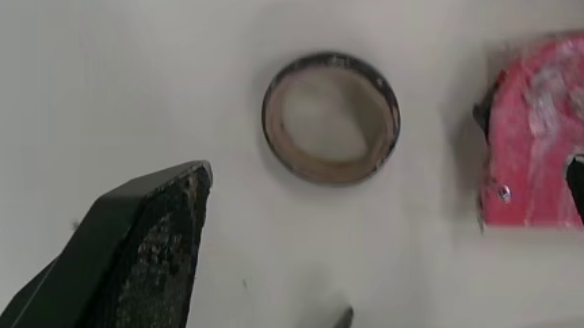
Operator: With the gripper opened to 6 cm, will the brown-cored black tape roll fit between the fingers?
Robot: Yes.
